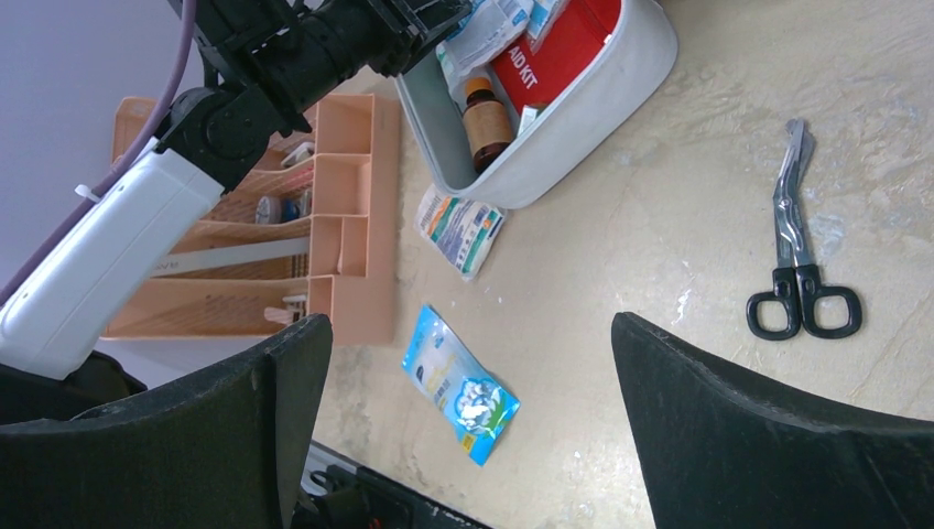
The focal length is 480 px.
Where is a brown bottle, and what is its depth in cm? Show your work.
Position in the image: (488, 127)
Edges: (465, 128), (506, 118)
Span in pixels = √((506 − 465)² + (128 − 118)²) = 42 px
Physical span ≈ 4.2 cm
Depth = focal length × physical span ÷ span in pixels = 480 × 4.2 ÷ 42 = 48.0 cm
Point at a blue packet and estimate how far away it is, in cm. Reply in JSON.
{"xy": [478, 407], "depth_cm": 48.8}
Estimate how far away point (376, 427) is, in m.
0.64
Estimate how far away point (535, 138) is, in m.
0.38
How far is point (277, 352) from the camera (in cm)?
10.9
